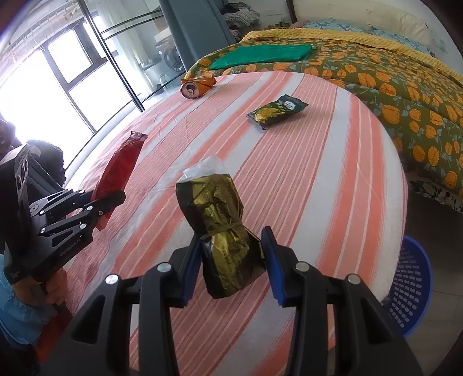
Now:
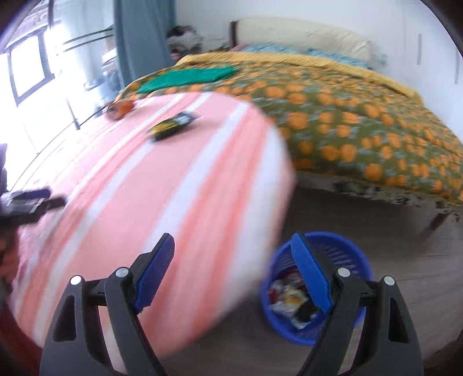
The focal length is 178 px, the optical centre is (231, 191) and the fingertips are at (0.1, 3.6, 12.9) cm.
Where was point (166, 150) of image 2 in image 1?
[281, 142]
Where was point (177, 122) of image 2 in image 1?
[284, 108]
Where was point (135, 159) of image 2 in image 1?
[242, 147]
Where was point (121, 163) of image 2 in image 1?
[223, 151]
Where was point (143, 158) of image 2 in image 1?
[254, 148]
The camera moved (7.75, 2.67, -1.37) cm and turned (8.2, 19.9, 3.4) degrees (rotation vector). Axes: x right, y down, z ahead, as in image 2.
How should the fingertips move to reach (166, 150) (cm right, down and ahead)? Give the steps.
Same point in image 1: (281, 142)
Lens distortion: too large to triangulate
Depth ≈ 24.3 cm
Right of the camera ≈ -9.5 cm
Down from the camera ≈ -6.0 cm
From the fingertips = (right, down, depth) - fingertips = (-9.5, -6.0, 24.3) - (0.1, 3.6, 12.9) = (-9.6, -9.6, 11.4) cm
Would closing now pinch that exact spot? no
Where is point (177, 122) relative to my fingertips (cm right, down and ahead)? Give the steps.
Same point in image 1: (284, 108)
Lens distortion: too large to triangulate
Depth ≈ 27.5 cm
Right of the camera ≈ -9.0 cm
Down from the camera ≈ -11.6 cm
From the fingertips = (right, down, depth) - fingertips = (-9.0, -11.6, 27.5) - (0.1, 3.6, 12.9) = (-9.1, -15.2, 14.6) cm
Would closing now pinch that exact spot? no
